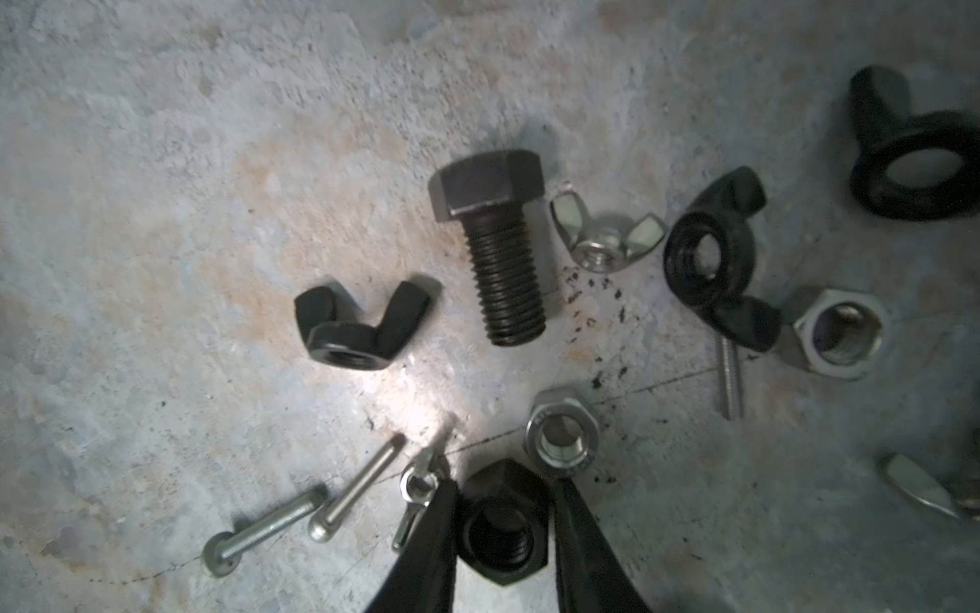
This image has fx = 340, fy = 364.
- Would moving the silver screw at pixel x=222, y=552 rightward in the camera view bring it horizontally closer to the black nut at pixel x=505, y=496?
= yes
- Viewing this image upside down (turned, not mirrored), which side of the silver screw at pixel x=222, y=552 is the silver nut at pixel x=563, y=426 on, left or right?
= left
